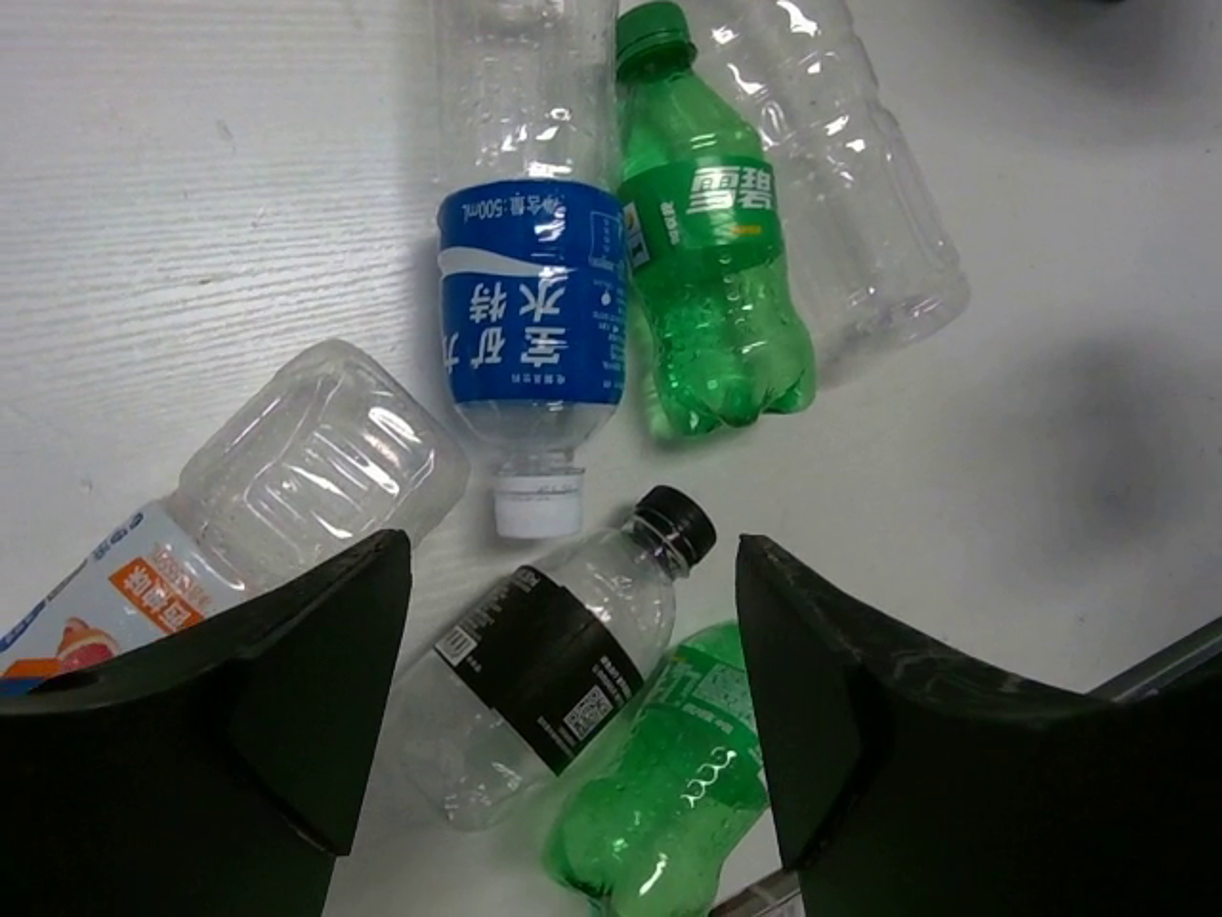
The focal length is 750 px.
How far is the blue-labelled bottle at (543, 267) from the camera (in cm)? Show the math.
True size ≈ 6.0 cm
Edge pixels: (442, 270), (625, 266)
Size in pixels = √((625 - 442)² + (270 - 266)²) = 183 px
Distance from the camera = focal length × true size / size in pixels = 750 × 6.0 / 183 = 24.6 cm
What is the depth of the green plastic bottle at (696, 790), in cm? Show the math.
True size ≈ 5.2 cm
Edge pixels: (627, 741), (748, 827)
Size in pixels = √((748 - 627)² + (827 - 741)²) = 148 px
Distance from the camera = focal length × true size / size in pixels = 750 × 5.2 / 148 = 26.4 cm
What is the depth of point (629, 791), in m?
0.260
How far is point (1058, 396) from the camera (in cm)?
42.2
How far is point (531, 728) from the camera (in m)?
0.230
